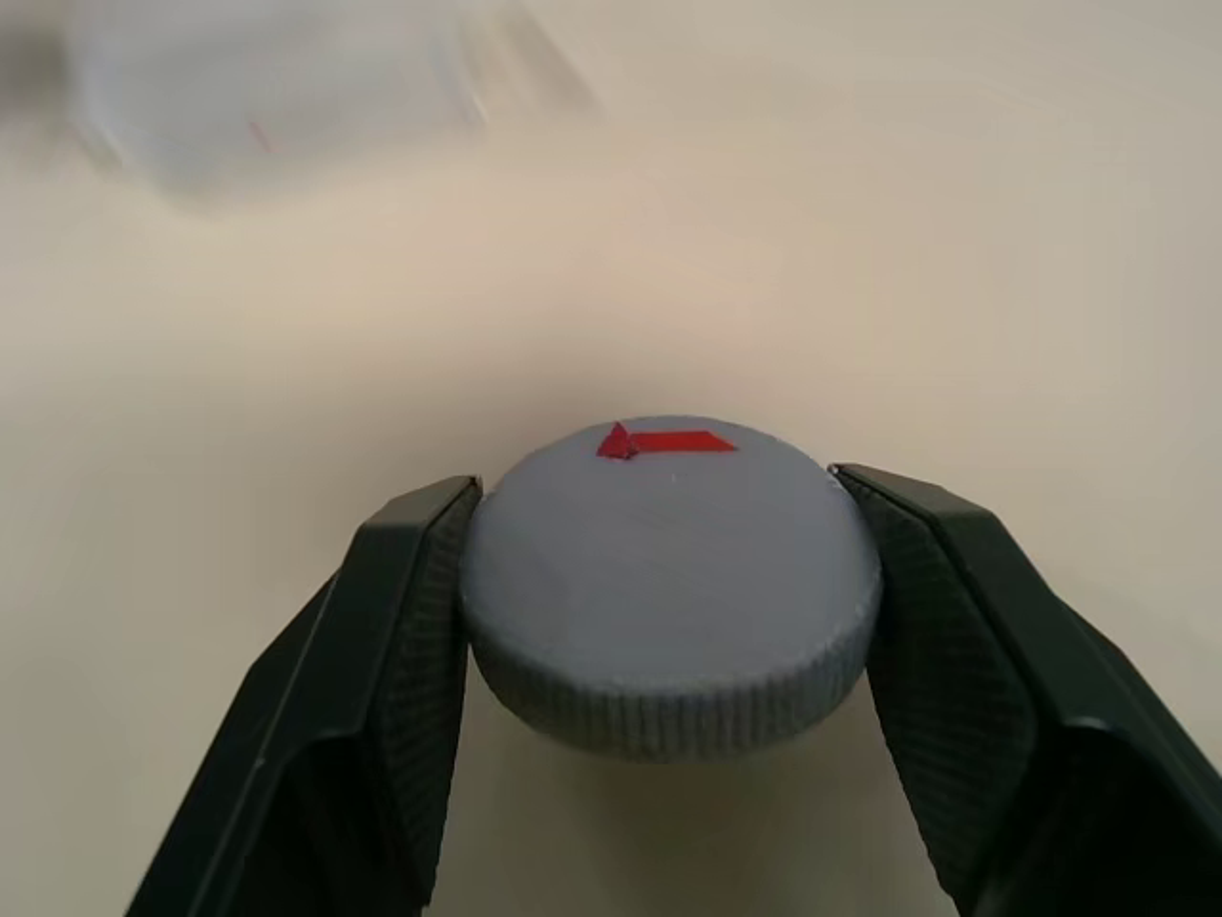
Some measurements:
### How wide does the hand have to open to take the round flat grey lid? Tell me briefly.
About 0.044 m, judging by the image.

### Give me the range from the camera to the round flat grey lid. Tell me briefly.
I'd estimate 0.077 m.

